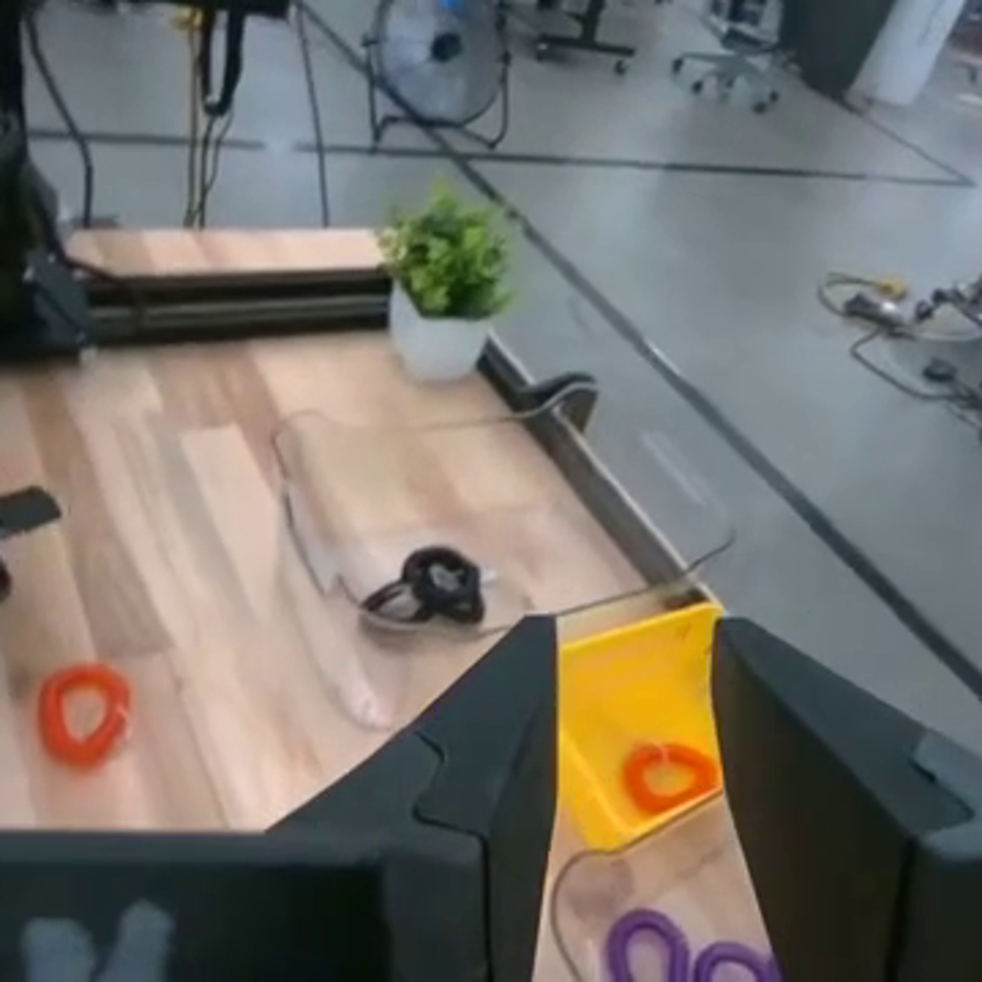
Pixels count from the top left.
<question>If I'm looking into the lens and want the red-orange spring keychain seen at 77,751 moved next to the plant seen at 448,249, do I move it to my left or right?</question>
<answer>left</answer>
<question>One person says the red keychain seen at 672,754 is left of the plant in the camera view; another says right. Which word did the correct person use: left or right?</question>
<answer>right</answer>
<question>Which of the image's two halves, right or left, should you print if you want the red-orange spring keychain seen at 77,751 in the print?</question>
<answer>left</answer>
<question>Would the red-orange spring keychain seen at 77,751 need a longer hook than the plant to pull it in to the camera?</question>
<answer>no</answer>
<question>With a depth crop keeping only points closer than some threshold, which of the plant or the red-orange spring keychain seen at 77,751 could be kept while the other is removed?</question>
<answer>the red-orange spring keychain</answer>
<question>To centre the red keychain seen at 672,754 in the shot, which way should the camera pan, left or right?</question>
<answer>right</answer>
